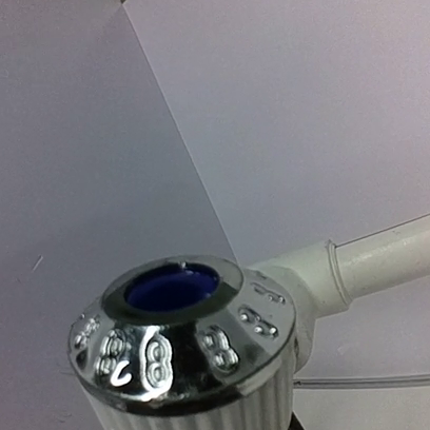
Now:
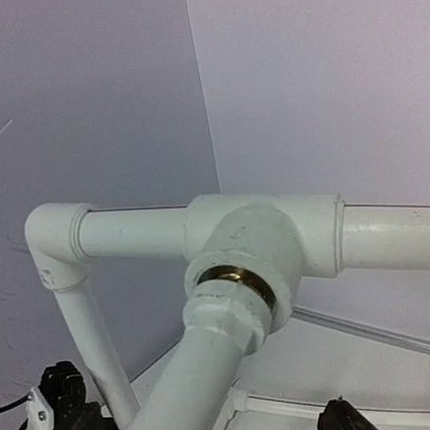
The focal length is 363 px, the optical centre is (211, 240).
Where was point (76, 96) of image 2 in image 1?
[97, 226]
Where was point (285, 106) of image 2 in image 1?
[287, 193]
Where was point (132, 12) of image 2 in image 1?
[130, 140]
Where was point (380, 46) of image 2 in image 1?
[353, 110]
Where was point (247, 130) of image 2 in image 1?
[259, 224]
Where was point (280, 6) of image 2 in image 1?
[257, 102]
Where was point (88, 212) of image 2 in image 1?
moved
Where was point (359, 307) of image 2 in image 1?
[410, 359]
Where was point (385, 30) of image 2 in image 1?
[352, 93]
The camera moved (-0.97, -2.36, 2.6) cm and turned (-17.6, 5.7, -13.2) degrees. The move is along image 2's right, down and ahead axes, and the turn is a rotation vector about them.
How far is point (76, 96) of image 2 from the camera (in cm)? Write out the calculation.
Match in image 1: (97, 226)
Lens distortion: too large to triangulate
Estimated depth ≈ 45.6 cm
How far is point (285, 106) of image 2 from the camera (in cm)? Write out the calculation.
Match in image 1: (287, 193)
Lens distortion: too large to triangulate
Estimated depth ≈ 55.1 cm
